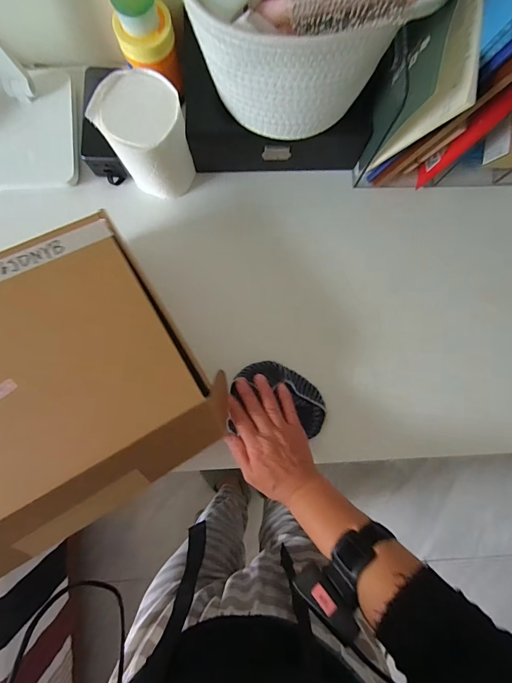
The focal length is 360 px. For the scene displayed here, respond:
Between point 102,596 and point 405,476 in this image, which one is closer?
point 102,596

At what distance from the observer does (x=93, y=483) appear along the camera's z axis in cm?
37.1

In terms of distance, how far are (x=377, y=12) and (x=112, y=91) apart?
0.289 metres

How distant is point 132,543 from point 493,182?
4.477 feet

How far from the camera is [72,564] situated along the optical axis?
1.162 meters

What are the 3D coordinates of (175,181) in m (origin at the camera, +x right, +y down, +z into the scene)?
(-0.106, -0.210, 0.468)

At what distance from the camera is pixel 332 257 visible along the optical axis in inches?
20.56

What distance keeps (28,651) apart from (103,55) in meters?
1.249

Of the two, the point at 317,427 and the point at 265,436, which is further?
the point at 317,427

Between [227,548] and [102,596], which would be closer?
[227,548]

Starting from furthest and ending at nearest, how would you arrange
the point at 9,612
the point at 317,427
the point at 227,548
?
1. the point at 9,612
2. the point at 227,548
3. the point at 317,427

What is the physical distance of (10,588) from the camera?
2.629 feet

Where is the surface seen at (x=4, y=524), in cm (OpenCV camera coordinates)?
(-23.8, 17.3, 33.7)

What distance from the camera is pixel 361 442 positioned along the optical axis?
0.506 meters

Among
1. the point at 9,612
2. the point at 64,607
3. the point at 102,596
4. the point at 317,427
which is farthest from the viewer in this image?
the point at 102,596

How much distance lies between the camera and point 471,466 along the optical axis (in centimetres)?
134.2

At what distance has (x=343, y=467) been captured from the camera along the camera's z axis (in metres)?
1.239

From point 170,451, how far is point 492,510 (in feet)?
4.626

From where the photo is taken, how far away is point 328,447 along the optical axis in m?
0.499

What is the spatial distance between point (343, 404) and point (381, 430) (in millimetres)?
65

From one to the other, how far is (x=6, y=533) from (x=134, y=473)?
0.122 m

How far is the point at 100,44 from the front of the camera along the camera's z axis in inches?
19.99

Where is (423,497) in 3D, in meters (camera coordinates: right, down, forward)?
(0.620, 0.579, 1.322)
